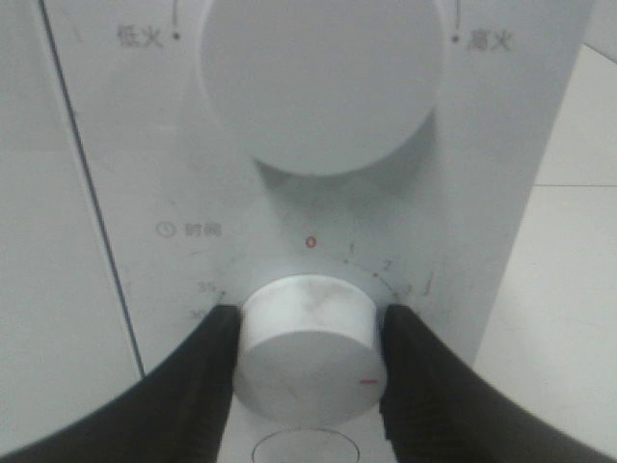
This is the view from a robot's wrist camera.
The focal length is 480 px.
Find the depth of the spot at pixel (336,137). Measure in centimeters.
7.8 cm, roughly.
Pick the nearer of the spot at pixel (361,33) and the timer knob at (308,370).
Pretty sure it's the spot at pixel (361,33).
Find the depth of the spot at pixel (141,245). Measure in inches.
Approximately 4.3 in.
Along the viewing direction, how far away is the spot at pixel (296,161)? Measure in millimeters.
I'd estimate 80 mm.
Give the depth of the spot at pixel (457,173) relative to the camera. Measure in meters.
Somewhere near 0.099 m.
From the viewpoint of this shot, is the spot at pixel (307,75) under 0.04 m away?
No.
